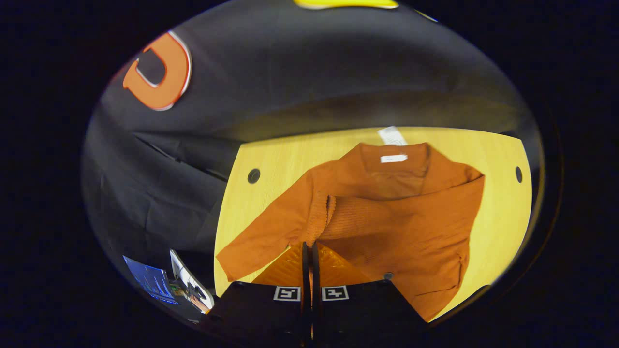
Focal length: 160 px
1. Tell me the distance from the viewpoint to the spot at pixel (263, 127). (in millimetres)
395 mm
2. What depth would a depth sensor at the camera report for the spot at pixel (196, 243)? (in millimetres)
674 mm
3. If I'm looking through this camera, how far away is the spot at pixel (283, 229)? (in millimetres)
360 mm
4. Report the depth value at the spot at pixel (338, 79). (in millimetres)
201 mm
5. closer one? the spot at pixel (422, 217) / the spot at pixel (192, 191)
The spot at pixel (422, 217)
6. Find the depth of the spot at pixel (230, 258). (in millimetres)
396 mm
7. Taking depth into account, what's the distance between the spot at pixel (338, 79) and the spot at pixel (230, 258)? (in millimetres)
606 mm
